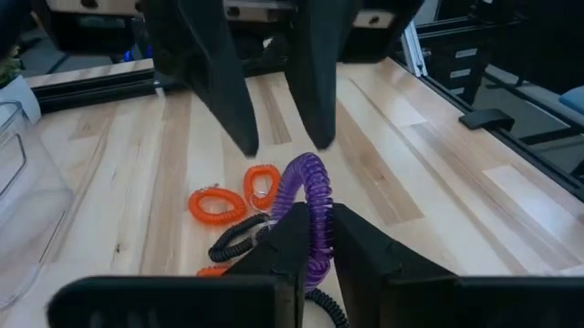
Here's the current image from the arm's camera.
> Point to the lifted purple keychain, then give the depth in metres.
(308, 197), 0.108 metres
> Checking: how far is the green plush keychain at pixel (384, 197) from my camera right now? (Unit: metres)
No green plush keychain in view, so I can't say.
